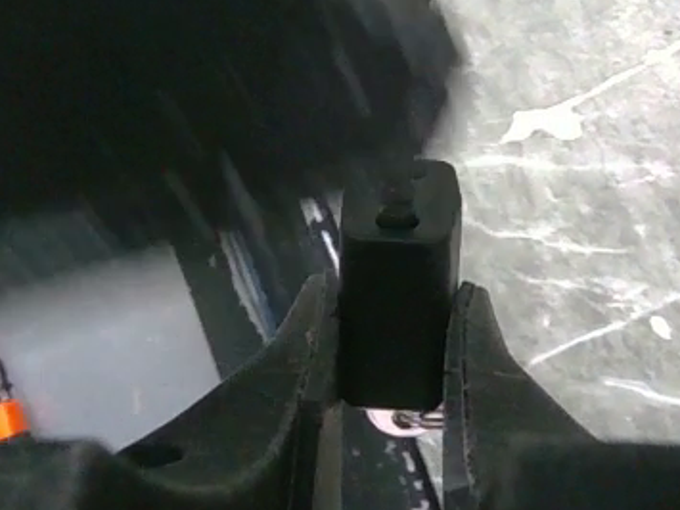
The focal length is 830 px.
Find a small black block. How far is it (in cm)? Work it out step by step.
Location: (397, 248)
Edges: (396, 410), (401, 163)
Apparent size = sqrt((401 - 396)^2 + (410 - 163)^2) = 247 px
True size: about 3.9 cm
Distance = focal length * true size / apparent size = 830 * 3.9 / 247 = 13.1 cm
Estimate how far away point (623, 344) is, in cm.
29.9
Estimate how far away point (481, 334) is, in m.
0.115
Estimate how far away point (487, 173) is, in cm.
32.6
